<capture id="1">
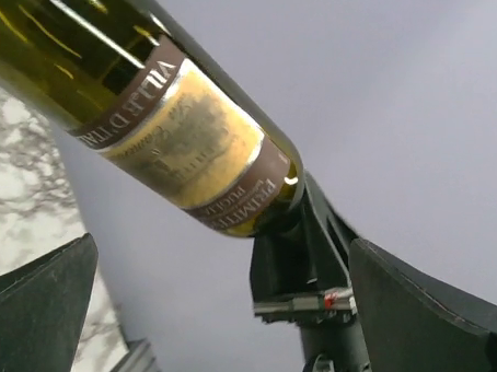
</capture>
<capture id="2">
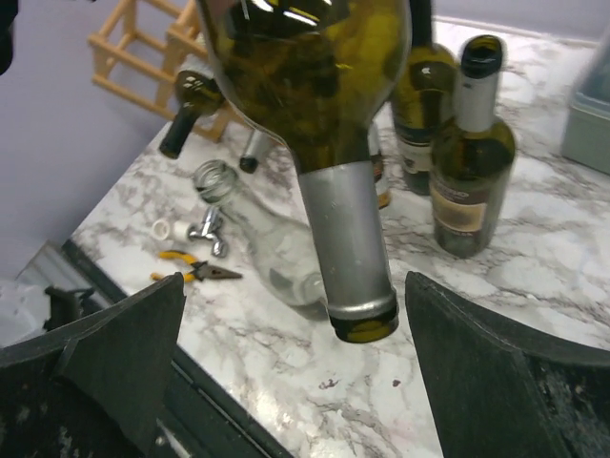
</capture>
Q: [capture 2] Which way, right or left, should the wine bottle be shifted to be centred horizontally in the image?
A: Left
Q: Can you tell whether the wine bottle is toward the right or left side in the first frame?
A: Left
